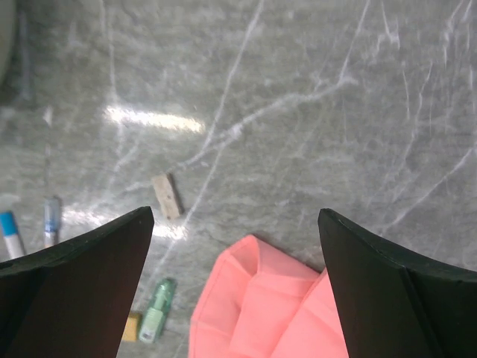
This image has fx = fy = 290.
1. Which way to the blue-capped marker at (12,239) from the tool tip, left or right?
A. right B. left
B
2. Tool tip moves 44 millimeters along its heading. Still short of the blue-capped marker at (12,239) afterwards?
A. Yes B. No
A
